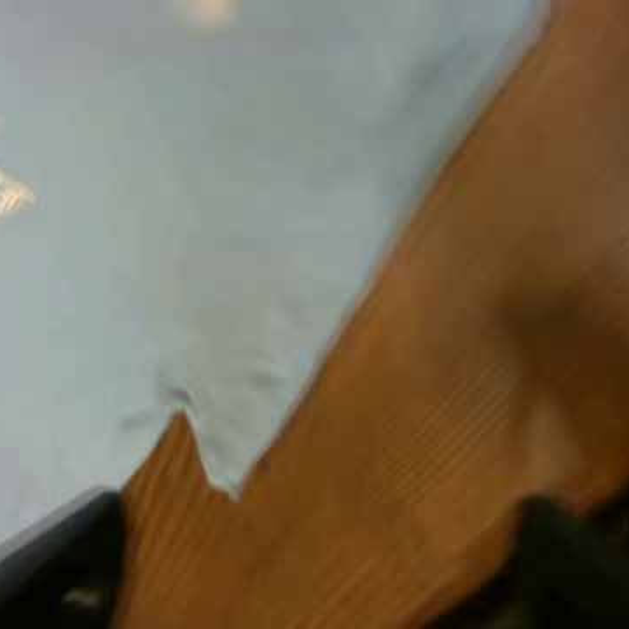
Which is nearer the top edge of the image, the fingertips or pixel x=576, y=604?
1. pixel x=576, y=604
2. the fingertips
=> 2
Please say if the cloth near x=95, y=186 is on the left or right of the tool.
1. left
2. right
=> 1
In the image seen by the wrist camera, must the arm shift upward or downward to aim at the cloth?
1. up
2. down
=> 1
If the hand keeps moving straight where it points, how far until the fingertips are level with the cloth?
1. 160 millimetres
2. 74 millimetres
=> 1
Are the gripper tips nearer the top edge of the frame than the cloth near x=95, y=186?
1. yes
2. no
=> 2
